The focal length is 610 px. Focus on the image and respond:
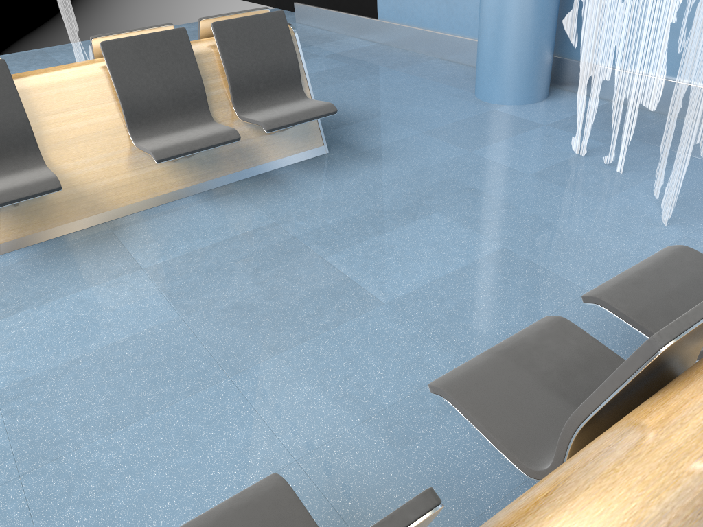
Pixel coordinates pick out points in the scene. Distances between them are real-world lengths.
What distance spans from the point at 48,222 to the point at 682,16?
420 cm

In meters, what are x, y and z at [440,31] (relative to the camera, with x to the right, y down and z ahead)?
(0.88, -2.29, 6.01)

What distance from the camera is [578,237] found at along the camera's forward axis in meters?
3.01

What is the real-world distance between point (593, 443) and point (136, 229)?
287 cm

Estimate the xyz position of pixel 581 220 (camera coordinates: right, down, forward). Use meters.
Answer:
(1.19, -0.22, 3.16)

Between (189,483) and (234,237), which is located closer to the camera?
(189,483)

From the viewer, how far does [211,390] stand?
2.23 metres

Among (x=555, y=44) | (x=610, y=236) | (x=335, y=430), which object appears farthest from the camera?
(x=555, y=44)

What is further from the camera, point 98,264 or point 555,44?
point 555,44

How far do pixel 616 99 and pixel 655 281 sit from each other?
190 cm

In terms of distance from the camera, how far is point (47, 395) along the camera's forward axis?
2.26 m

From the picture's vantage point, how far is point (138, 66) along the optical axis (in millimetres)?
3386

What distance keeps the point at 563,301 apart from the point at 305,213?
1.49m

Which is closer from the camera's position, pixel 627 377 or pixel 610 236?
pixel 627 377

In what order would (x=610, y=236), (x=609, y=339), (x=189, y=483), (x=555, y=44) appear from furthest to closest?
(x=555, y=44)
(x=610, y=236)
(x=609, y=339)
(x=189, y=483)

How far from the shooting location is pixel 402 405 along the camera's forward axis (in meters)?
2.12

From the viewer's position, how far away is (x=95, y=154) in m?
3.38

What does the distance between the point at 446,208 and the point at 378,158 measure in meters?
0.84

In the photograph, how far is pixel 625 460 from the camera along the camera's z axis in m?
0.92

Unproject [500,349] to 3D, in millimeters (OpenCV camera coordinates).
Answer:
(424, 245, 1729)

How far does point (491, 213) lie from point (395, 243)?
1.95 feet

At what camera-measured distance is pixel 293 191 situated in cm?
364

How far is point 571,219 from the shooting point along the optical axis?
10.4ft
